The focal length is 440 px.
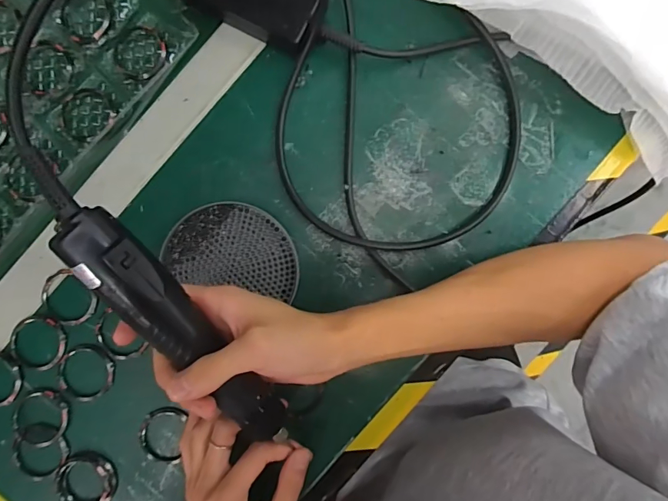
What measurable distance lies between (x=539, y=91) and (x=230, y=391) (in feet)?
1.146

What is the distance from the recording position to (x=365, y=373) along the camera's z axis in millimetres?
379

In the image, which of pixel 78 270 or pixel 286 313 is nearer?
pixel 78 270

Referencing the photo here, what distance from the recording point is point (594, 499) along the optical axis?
0.795ft

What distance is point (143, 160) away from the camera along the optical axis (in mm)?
366

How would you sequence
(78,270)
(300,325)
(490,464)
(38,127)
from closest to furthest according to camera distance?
(78,270)
(300,325)
(490,464)
(38,127)

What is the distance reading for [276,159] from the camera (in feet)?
1.219

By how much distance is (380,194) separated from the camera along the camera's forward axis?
1.234ft

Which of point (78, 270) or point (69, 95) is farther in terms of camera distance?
point (69, 95)

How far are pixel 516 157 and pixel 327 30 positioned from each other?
19.1 centimetres

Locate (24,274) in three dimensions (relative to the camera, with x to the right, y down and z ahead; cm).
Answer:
(-26.8, 2.1, 36.3)

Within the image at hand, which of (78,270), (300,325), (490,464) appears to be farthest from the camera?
(490,464)

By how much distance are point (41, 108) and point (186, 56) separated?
0.136 meters

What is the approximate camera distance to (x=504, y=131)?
0.381 meters

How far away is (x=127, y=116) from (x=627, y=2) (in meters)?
0.418

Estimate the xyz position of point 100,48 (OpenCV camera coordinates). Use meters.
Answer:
(-0.205, -0.177, 0.372)

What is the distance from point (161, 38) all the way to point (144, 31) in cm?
1.8

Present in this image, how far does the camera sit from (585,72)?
0.357 metres

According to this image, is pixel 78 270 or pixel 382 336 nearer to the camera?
pixel 78 270

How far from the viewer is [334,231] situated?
0.374m

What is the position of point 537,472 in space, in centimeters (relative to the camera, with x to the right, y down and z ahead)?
(13.0, 14.2, 28.6)

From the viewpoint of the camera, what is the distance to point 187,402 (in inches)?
10.76

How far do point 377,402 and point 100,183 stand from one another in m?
0.306
